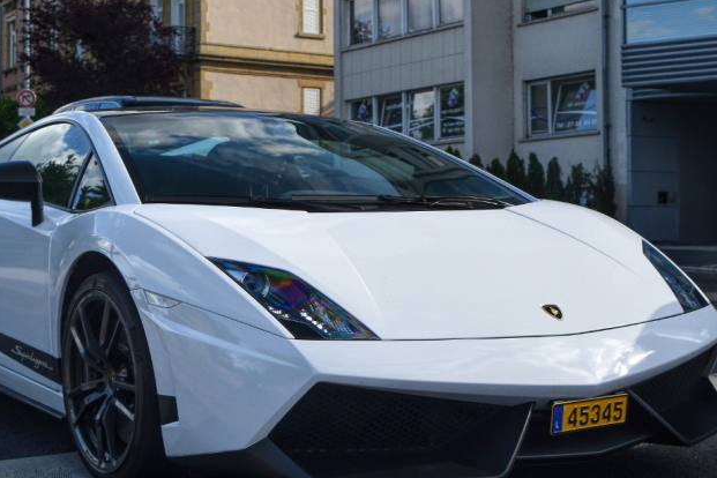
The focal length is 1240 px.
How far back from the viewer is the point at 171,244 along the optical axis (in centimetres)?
373

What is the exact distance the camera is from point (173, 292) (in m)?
3.64

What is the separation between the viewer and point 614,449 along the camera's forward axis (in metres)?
3.60

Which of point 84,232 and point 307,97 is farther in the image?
point 307,97

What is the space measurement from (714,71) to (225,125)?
1912 cm

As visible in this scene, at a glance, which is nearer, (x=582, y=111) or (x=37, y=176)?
(x=37, y=176)

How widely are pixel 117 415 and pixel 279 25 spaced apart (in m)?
38.2

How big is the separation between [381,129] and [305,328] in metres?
2.27

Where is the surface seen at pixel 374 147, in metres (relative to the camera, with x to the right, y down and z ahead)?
(0.06, -0.37, 5.03)

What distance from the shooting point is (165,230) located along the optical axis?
3812 mm

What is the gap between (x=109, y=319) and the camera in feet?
13.0

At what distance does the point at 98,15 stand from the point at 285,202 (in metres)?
30.0

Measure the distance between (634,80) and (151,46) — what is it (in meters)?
14.9

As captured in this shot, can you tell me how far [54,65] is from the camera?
32625 mm

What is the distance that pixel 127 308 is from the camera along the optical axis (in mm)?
3826

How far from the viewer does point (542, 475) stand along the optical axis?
4.20 metres

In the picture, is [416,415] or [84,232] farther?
[84,232]

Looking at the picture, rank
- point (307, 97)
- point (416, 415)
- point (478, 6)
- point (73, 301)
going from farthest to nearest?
point (307, 97), point (478, 6), point (73, 301), point (416, 415)

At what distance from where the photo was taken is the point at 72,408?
13.8ft

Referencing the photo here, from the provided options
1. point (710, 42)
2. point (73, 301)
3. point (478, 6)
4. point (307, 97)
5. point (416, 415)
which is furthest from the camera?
point (307, 97)

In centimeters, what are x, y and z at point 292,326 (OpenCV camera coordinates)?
(-18, 24, 337)

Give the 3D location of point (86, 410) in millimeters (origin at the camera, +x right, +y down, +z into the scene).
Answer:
(-921, 579, 4139)

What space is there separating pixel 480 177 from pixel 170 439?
73.2 inches
